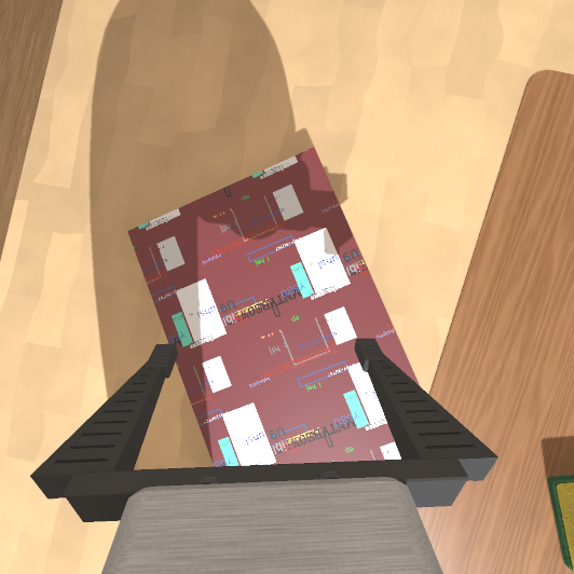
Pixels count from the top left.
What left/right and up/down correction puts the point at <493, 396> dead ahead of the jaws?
The horizontal and vertical correction to target the point at <493, 396> is 169 millimetres to the right and 81 millimetres down.
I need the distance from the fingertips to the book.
From the end effector fingertips to the book it is 60 millimetres.
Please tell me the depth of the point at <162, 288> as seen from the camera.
The depth at the point at <162, 288> is 207 millimetres.
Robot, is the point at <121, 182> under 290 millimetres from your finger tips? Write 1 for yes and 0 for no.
1
